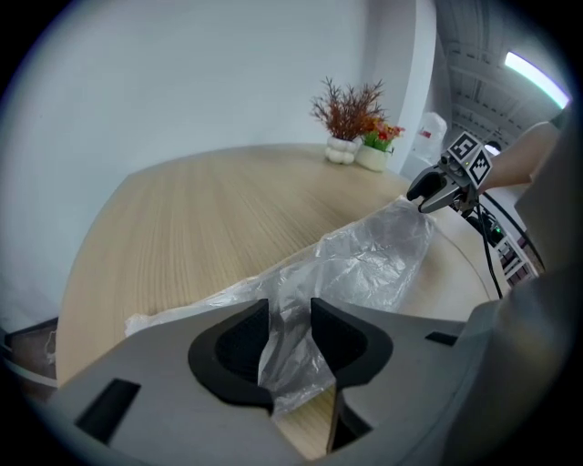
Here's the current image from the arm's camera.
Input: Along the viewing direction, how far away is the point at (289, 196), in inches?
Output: Approx. 9.5 inches
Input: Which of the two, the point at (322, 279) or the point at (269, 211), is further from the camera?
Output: The point at (269, 211)
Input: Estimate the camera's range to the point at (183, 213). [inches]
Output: Approx. 7.3 inches
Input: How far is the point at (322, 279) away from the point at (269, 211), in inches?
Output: Approx. 5.0 inches
